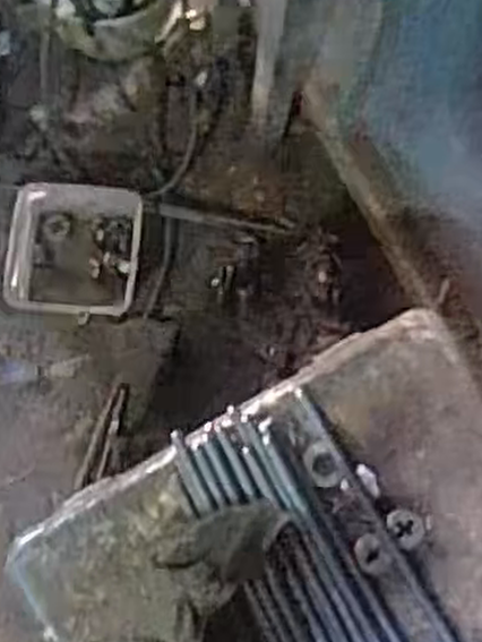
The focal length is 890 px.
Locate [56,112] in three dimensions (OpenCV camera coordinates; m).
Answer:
(-0.260, -0.289, 1.275)

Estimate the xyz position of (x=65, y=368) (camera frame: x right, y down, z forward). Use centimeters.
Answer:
(-24.8, 6.7, 124.6)

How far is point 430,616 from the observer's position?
0.835 metres

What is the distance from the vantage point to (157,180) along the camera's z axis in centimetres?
127.6

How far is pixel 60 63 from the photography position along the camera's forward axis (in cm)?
124.2

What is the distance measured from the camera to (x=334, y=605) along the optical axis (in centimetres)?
82.9

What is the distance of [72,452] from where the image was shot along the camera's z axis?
1.224 metres

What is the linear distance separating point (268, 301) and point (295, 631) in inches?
22.06

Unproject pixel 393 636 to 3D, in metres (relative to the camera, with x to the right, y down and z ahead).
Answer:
(0.144, 0.298, 0.827)

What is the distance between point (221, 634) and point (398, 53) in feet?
2.013

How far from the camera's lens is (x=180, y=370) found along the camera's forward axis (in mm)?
1254

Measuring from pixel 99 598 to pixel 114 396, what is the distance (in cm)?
45.2

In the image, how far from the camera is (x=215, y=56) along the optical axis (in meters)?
1.284

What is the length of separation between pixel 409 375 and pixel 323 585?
220 mm

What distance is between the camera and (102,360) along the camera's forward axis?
125.0 centimetres

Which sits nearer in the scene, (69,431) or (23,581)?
(23,581)

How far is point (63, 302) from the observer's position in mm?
1252

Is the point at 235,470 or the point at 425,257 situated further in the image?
the point at 425,257

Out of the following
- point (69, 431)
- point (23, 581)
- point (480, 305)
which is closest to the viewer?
point (23, 581)

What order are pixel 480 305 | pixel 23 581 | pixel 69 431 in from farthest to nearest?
pixel 69 431 → pixel 480 305 → pixel 23 581

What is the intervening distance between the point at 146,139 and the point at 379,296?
39.3 cm

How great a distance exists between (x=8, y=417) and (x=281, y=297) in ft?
1.381
